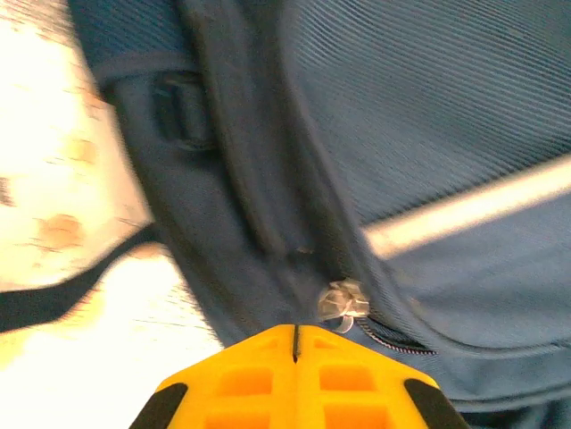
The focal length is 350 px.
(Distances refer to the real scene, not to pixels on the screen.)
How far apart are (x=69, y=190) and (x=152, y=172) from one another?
0.063 meters

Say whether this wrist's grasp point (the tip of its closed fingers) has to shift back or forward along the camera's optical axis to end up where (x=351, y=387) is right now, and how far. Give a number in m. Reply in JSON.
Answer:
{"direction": "back", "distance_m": 0.023}

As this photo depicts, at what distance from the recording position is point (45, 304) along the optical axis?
0.165 meters

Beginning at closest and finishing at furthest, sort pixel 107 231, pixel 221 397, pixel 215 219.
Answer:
pixel 221 397, pixel 215 219, pixel 107 231

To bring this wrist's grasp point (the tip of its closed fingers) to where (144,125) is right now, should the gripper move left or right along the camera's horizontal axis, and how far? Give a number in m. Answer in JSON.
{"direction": "left", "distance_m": 0.063}

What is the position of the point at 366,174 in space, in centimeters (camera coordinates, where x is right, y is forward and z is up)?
(2.8, 12.6, 1.5)

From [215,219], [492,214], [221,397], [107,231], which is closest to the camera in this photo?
[221,397]

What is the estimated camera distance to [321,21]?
12.9 centimetres

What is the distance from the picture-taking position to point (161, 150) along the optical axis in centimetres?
14.8

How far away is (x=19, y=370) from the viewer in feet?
0.522

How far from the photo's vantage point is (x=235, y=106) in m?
0.138

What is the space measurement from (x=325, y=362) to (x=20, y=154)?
0.187 meters

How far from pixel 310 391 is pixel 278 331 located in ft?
0.085

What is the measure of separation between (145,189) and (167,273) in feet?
0.179

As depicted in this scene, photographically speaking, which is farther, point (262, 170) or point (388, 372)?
point (262, 170)

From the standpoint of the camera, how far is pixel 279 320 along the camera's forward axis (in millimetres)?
148

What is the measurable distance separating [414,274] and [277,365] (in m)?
0.075

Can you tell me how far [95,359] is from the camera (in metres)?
0.169

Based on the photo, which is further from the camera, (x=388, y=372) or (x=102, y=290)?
(x=102, y=290)

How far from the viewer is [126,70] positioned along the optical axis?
0.142 m

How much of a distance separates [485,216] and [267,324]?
3.76 inches

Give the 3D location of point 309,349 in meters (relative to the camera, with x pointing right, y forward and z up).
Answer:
(0.005, 0.076, -0.029)

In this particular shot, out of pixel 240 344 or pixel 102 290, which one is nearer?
pixel 240 344

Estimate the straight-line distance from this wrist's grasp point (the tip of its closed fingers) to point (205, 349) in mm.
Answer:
110

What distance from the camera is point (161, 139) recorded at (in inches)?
5.79

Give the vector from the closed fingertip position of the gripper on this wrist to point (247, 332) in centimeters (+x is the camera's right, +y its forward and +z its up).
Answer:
(-2.0, 5.9, -1.8)

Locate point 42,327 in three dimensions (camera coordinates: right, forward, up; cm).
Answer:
(-11.8, 16.5, -5.4)
